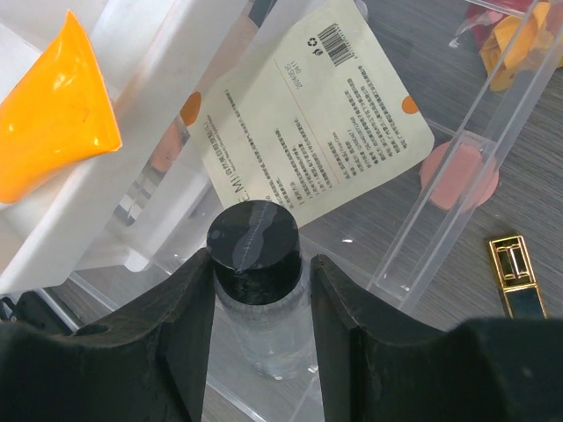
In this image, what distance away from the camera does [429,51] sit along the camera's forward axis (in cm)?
32.0

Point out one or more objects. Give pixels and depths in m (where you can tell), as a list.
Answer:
- orange tube (44, 131): 0.134 m
- printed white sachet (316, 113): 0.199 m
- clear organizer (509, 97)
- pink compact (457, 171): 0.294 m
- black cap (255, 241): 0.121 m

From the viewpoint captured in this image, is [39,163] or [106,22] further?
[106,22]

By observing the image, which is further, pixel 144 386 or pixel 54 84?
pixel 54 84

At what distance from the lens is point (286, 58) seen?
0.205 metres

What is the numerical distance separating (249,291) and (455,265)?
242 mm

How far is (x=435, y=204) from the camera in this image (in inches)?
12.00

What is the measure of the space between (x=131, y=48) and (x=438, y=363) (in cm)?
17.5

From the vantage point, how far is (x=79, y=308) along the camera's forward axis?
0.430 meters

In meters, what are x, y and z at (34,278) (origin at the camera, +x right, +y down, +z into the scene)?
(-0.109, 0.030, 0.163)

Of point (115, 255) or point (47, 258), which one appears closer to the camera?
point (47, 258)

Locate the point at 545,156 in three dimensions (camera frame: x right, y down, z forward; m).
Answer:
(0.200, -0.042, 0.292)

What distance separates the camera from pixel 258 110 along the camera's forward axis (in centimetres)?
20.9

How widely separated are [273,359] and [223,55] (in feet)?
0.534

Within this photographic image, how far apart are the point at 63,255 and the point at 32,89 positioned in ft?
0.240

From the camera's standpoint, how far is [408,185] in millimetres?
322

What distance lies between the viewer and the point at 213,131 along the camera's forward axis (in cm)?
21.7

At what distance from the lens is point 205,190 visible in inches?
9.09
